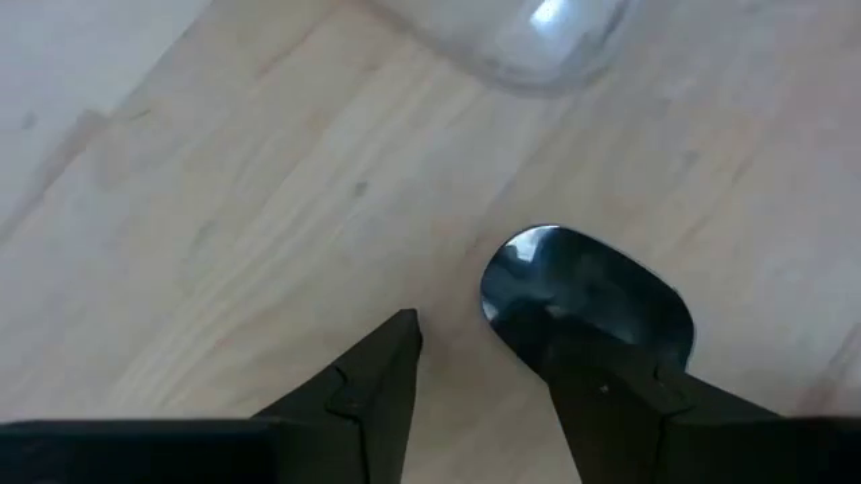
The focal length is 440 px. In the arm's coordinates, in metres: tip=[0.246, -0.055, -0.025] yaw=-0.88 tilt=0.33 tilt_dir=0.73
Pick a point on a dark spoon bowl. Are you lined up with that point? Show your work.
Dark spoon bowl: at (584, 299)
Spot straight below the gripper: (474, 322)
Gap right in the image ≈ 0.023 m
Gap up in the image ≈ 0.007 m
Image right, in the arm's axes = (cos(yaw), sin(yaw)) = (cos(-0.88), sin(-0.88)) = (0.637, -0.771)
Image up, in the arm's axes = (-sin(yaw), cos(yaw)) = (0.771, 0.637)
Move = gap right × image right + gap up × image up = 0.023 × (0.637, -0.771) + 0.007 × (0.771, 0.637) = (0.020, -0.013) m
Target = tip + move = (0.246, -0.055) + (0.020, -0.013) = (0.266, -0.068) m
Distance to move = √(0.020² + (-0.013)²) = 0.024 m
Lined up (within 0.02 m)? 0.024 ≥ 0.02, so no
